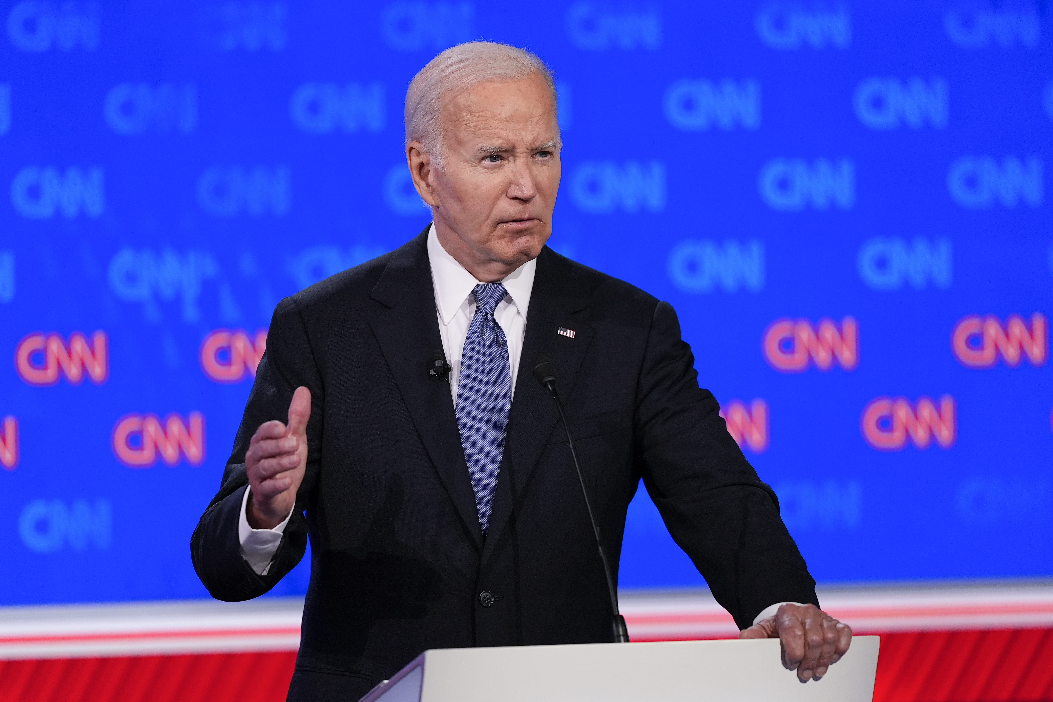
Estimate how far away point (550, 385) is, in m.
13.214
